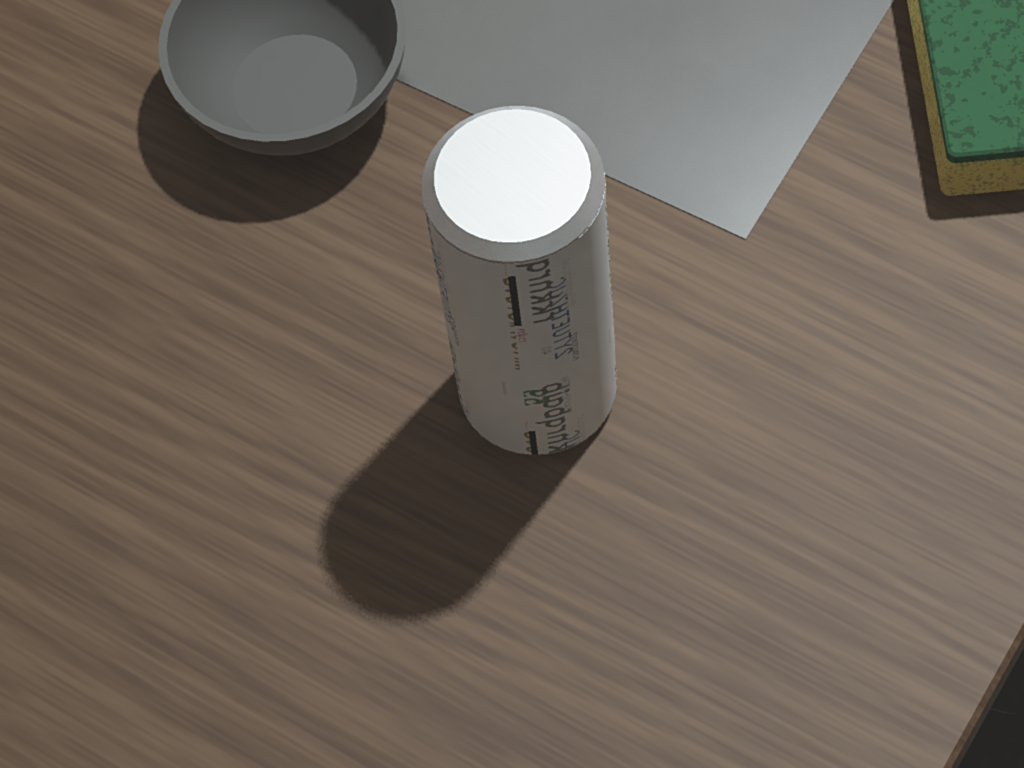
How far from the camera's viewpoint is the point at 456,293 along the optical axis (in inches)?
27.95

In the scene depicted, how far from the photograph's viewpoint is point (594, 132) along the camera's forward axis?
85.1 cm

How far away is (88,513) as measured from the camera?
795 millimetres

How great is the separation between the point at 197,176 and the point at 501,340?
182 millimetres

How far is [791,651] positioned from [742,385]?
0.314ft

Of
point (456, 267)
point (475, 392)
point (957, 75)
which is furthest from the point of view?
point (957, 75)

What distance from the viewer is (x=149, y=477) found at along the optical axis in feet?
2.624

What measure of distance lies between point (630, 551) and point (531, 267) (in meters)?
0.132

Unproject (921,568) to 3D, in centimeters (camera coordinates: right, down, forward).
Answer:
(13.1, 5.9, 76.7)

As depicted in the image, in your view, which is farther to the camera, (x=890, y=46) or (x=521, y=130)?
(x=890, y=46)

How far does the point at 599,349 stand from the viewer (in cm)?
74.9

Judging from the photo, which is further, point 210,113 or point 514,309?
point 210,113

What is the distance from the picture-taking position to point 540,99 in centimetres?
85.9

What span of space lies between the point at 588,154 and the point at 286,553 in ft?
0.595

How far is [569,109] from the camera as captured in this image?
2.809 feet

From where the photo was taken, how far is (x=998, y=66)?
820 mm

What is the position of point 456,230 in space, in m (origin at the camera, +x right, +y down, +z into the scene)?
(-0.016, -0.044, 0.681)

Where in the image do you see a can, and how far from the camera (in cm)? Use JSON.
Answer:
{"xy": [524, 276], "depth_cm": 68.6}
